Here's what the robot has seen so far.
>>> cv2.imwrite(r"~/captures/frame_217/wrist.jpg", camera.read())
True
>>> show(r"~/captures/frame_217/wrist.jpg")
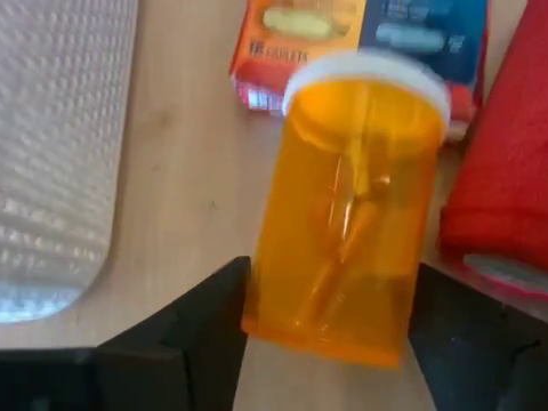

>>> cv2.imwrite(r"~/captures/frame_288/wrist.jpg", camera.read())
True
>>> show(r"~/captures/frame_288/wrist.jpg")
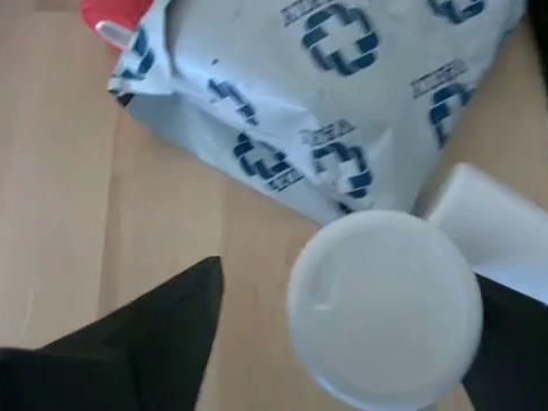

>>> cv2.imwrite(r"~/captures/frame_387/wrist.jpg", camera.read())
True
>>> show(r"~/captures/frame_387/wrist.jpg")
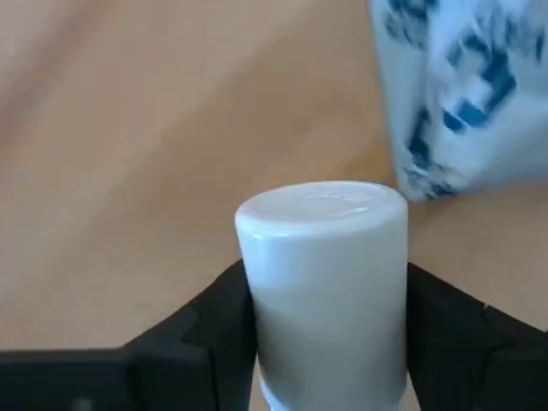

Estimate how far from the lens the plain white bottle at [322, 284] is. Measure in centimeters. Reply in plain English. Looks like 7.5 centimeters.
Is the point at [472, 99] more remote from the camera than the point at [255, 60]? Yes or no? no
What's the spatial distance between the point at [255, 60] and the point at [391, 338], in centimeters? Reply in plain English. Looks like 8.8 centimeters.
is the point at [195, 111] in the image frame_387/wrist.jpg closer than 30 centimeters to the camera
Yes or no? yes
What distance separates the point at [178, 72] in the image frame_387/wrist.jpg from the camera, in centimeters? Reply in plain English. It's roughly 11.7 centimeters from the lens.
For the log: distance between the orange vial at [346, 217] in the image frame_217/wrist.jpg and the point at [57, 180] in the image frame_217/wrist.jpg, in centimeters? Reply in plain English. Around 7.7 centimeters, point to point.
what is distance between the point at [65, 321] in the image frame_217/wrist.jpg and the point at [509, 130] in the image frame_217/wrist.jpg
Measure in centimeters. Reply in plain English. About 13.6 centimeters.
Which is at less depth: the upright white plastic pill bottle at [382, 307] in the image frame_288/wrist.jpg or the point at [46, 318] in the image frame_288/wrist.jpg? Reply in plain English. the upright white plastic pill bottle at [382, 307] in the image frame_288/wrist.jpg
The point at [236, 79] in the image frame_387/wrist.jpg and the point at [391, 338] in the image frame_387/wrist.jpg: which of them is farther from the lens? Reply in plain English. The point at [236, 79] in the image frame_387/wrist.jpg is deeper.
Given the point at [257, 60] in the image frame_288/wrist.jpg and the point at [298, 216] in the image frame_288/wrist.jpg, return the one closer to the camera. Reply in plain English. Pretty sure it's the point at [257, 60] in the image frame_288/wrist.jpg.
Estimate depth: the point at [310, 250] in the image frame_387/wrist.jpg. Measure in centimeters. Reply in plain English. About 7.3 centimeters.
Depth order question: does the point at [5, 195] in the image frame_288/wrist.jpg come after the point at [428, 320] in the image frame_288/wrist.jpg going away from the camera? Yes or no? yes
